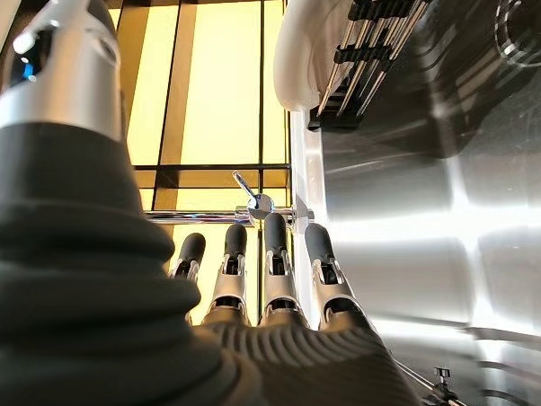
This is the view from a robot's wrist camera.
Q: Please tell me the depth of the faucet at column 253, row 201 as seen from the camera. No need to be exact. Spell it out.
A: four hundred nineteen millimetres
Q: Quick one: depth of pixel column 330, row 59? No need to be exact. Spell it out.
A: three hundred nineteen millimetres
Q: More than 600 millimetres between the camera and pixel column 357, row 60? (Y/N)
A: N
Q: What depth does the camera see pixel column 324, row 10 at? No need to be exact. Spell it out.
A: two hundred fifty-four millimetres
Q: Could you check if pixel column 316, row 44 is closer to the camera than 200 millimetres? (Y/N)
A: N
